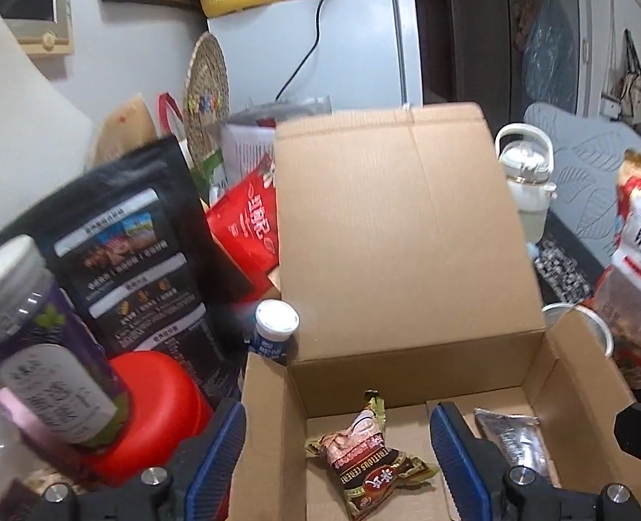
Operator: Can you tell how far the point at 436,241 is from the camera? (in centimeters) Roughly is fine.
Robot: ~30 cm
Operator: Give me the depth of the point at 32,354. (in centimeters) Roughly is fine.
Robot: ~12 cm
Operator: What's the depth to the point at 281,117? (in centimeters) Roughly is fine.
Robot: ~45 cm
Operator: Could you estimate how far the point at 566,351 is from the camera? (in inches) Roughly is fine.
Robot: ~9 in
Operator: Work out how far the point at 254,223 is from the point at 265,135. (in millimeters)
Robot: ~118 mm
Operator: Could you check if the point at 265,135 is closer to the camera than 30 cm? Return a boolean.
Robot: False
